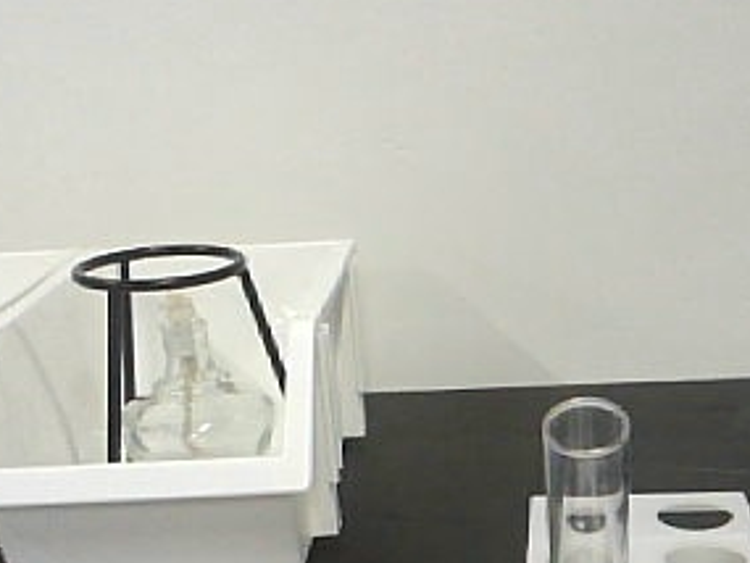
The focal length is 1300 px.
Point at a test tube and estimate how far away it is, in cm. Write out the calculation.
Location: (588, 432)
Opposite edges: (551, 543), (627, 543)
Span in the image = 627 - 551 = 76 px
Actual span ≈ 2.0 cm
Distance = focal length * actual span / span in the image = 1300 * 2.0 / 76 = 34.2 cm
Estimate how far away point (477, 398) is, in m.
0.820
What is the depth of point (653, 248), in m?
0.807
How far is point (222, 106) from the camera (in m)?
0.780
